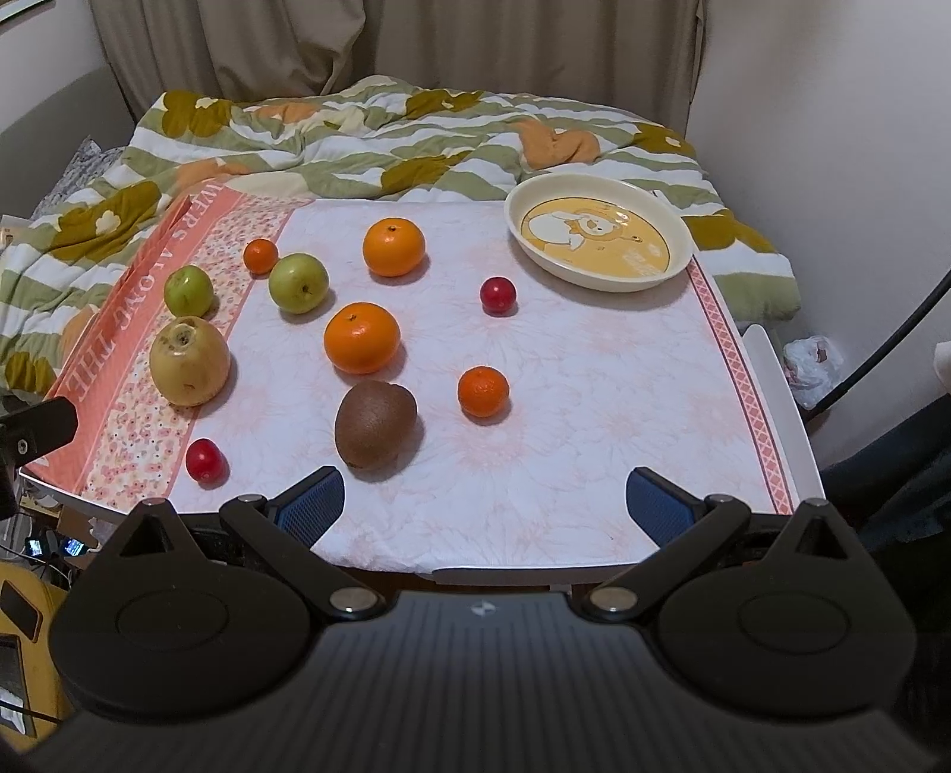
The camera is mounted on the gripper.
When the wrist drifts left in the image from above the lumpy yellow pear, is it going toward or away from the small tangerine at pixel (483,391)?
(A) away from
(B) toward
A

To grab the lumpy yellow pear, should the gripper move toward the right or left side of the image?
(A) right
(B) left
B

